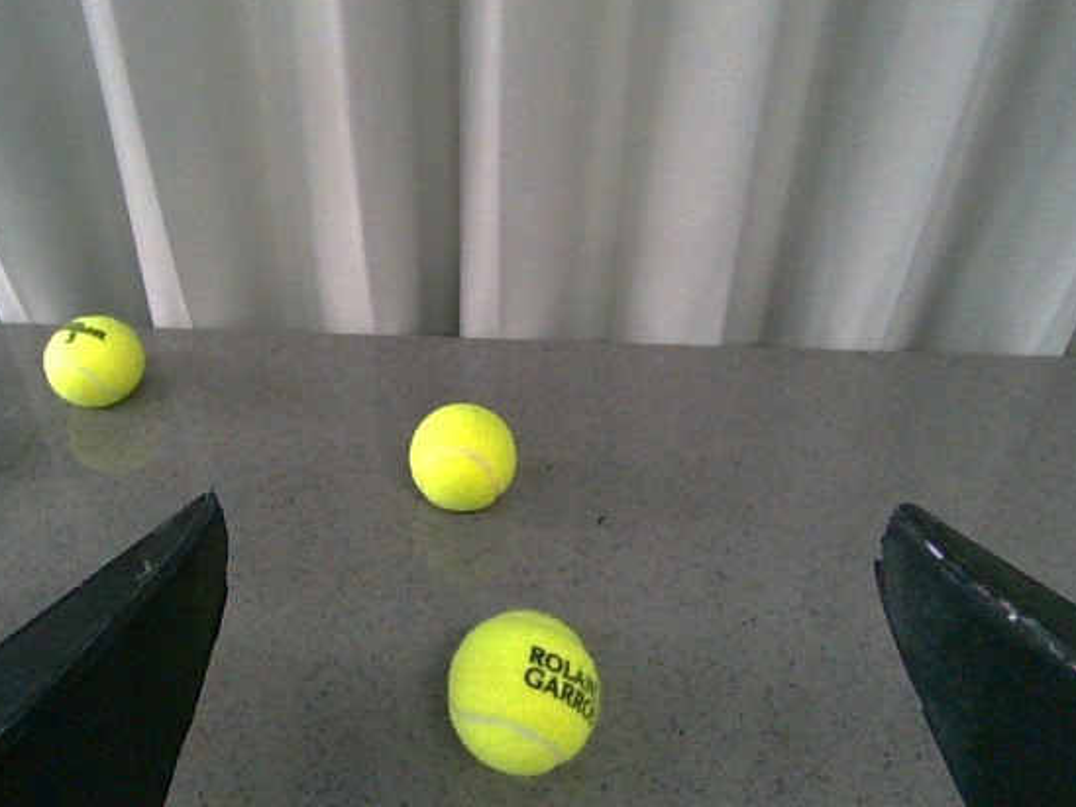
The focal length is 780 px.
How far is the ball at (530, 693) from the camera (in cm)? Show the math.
True span ≈ 6.7 cm
Edge pixels: (448, 693), (599, 693)
Apparent span = 599 − 448 = 151 px
Depth = focal length × true span / apparent span = 780 × 6.7 / 151 = 34.6 cm
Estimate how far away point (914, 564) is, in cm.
9.1
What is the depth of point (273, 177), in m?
0.670
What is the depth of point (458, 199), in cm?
67.4
